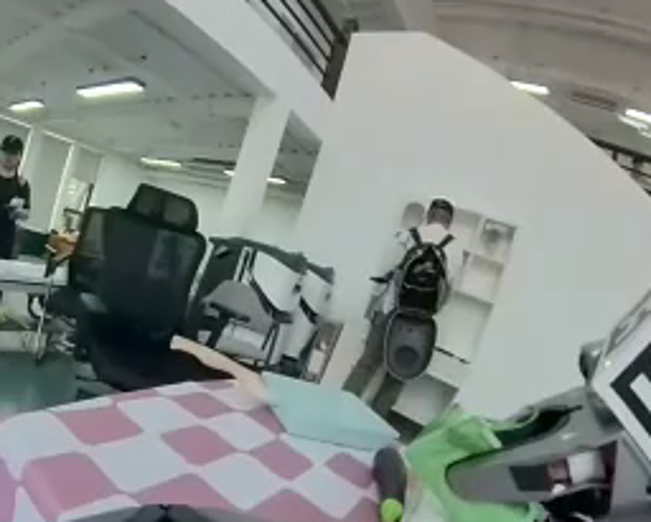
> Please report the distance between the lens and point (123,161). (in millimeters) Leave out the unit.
5740
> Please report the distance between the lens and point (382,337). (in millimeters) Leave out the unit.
2790
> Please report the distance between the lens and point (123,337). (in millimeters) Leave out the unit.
1434
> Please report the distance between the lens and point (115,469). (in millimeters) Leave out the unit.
267
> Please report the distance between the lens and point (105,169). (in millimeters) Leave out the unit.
5556
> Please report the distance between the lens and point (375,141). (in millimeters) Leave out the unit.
3856
